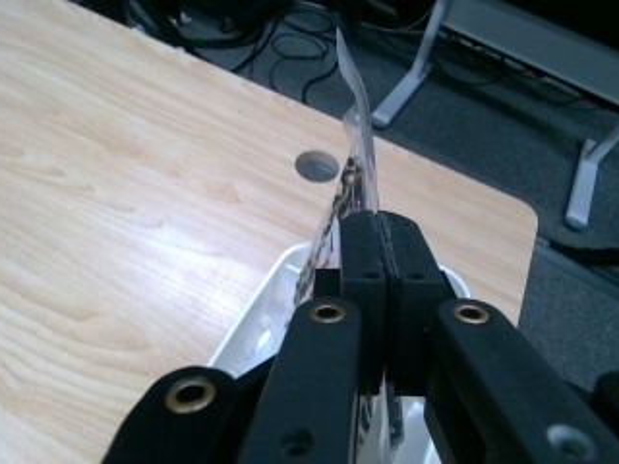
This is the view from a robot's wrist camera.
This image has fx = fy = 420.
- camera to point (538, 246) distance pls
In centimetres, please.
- 118.4 centimetres, roughly.
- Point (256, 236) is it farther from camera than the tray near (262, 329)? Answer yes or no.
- Yes.
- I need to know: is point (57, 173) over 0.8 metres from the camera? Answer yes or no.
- No.
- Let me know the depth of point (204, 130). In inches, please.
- Maybe 18.8 inches.
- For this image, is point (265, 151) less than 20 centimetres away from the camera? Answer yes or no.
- No.
